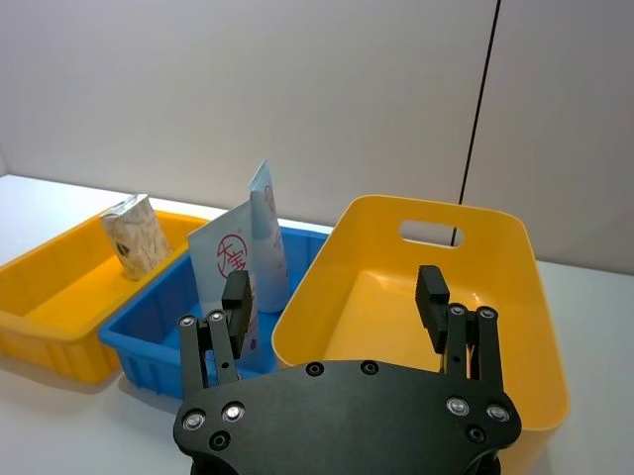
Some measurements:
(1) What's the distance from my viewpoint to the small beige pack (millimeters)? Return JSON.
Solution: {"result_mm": 477}
